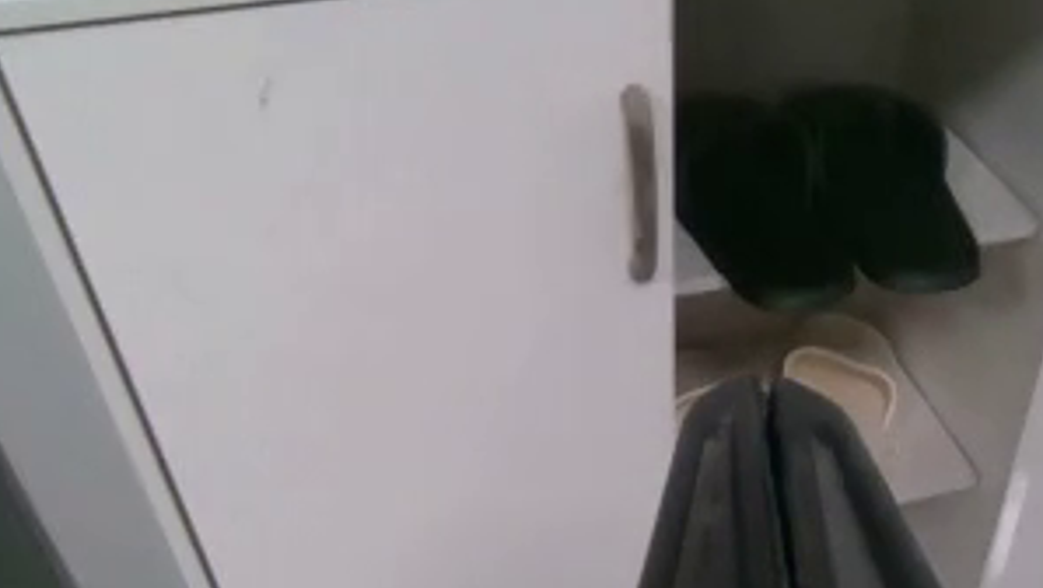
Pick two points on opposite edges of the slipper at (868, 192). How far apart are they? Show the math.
Actual span ≈ 7.7 cm
Endpoints: (813, 208), (941, 171)
Span in the image = sqrt((941 - 813)^2 + (208 - 171)^2) = 133 px
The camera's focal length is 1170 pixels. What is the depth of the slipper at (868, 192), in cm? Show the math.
Distance from the camera = focal length * actual span / span in the image = 1170 * 7.7 / 133 = 67.7 cm
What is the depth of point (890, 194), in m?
0.637
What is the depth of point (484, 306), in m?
0.501
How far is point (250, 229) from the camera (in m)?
0.447
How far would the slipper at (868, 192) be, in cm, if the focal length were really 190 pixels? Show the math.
Distance from the camera = focal length * actual span / span in the image = 190 * 7.7 / 133 = 11.0 cm
